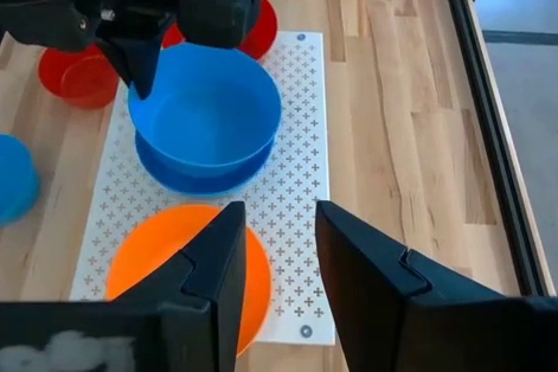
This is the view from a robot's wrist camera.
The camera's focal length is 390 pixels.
If you had to point to where the orange bowl at (x=161, y=236) isn't, would you point right or left of centre? right
If the camera swivels sideways, in which direction, left or right, does the orange bowl at (x=161, y=236) get centred before it is lost? left
